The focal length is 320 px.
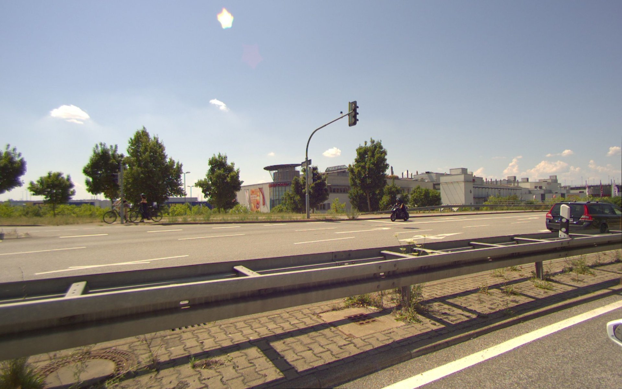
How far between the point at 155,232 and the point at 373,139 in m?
27.5

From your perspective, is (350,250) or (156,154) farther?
(156,154)

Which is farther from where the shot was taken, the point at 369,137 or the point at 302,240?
the point at 369,137

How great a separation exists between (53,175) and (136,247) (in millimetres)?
45336

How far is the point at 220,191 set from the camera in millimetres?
37935

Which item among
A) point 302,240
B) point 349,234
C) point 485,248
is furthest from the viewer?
point 349,234

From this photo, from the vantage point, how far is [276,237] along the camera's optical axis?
11.3 metres

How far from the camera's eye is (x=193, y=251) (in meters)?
8.16

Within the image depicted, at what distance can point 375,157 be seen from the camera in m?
33.8

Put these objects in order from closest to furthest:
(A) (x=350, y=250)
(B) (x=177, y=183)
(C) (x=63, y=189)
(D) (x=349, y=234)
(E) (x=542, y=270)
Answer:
(E) (x=542, y=270)
(A) (x=350, y=250)
(D) (x=349, y=234)
(B) (x=177, y=183)
(C) (x=63, y=189)

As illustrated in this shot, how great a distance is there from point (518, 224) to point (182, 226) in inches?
705

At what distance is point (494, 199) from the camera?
46654 millimetres

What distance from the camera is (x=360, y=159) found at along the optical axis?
115ft

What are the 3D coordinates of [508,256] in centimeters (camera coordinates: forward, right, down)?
(460, 282, 83)

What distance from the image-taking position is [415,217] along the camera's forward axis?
23.1 m

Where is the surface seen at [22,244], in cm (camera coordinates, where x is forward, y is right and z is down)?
(919, -839, 131)

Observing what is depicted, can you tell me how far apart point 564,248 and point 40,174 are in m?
55.2

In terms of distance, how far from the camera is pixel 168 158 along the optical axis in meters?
31.1

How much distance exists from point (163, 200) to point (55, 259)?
24340 millimetres

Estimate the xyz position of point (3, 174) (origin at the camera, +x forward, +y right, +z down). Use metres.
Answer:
(34.84, -33.85, -2.39)

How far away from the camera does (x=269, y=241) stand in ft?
34.5

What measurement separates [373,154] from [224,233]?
24.4m
